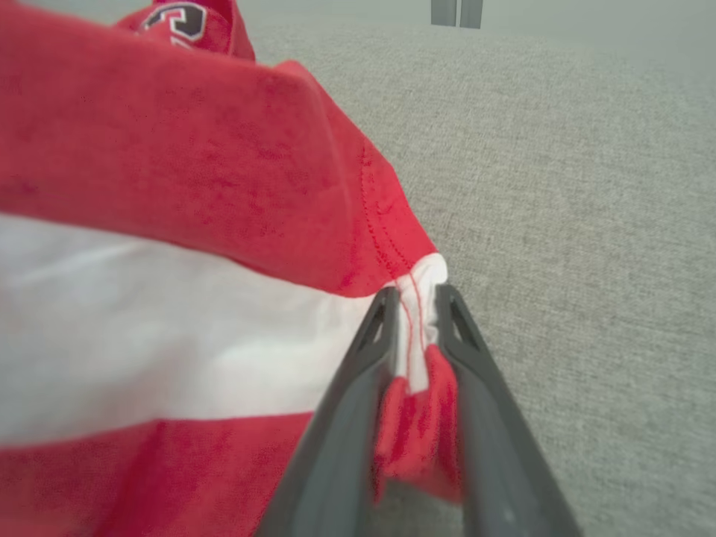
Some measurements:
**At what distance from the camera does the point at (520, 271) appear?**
Roughly 0.117 metres from the viewpoint.

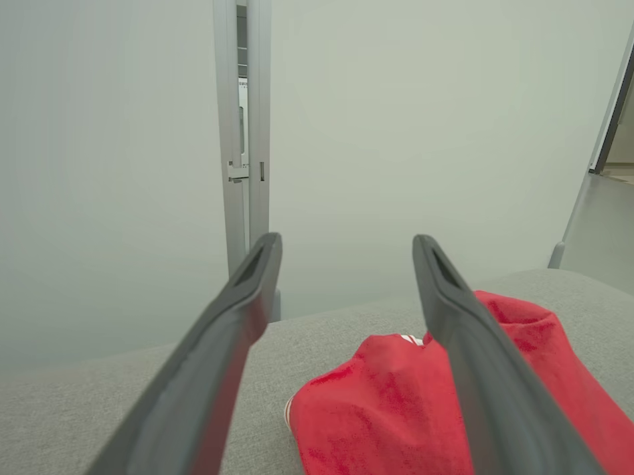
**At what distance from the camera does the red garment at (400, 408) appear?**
Roughly 0.189 metres from the viewpoint.

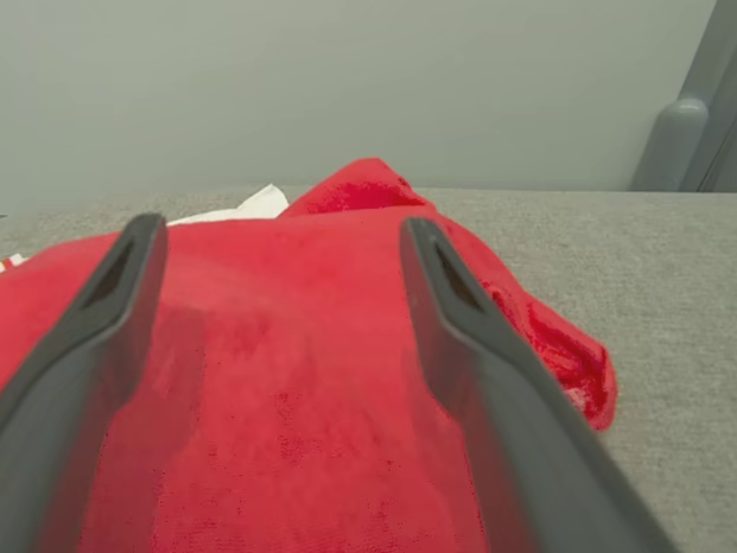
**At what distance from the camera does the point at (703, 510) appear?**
Roughly 0.173 metres from the viewpoint.

